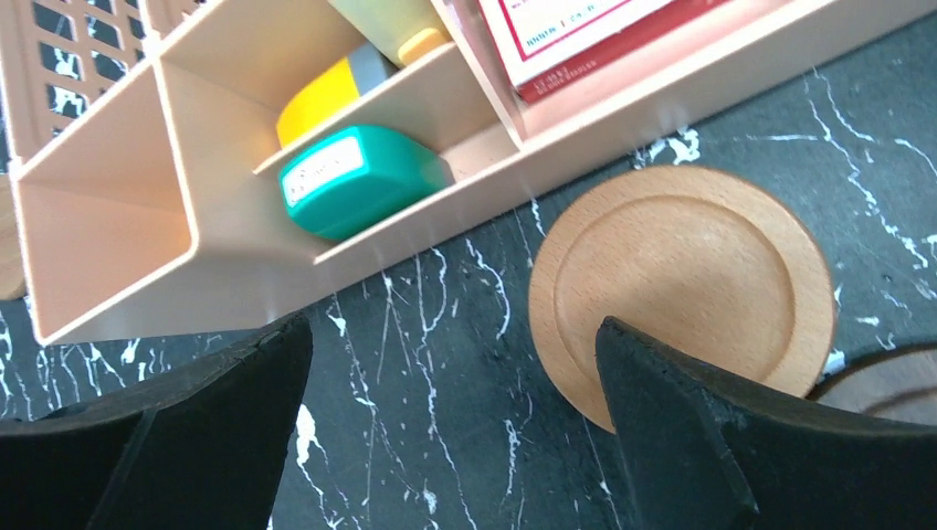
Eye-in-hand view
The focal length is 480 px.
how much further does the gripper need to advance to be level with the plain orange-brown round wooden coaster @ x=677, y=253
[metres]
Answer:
0.019 metres
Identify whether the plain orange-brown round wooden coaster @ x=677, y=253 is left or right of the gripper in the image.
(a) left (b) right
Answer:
b
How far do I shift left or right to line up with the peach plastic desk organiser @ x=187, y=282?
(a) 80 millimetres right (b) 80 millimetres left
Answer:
b
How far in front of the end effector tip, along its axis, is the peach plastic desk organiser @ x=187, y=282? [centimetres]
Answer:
0.7 centimetres
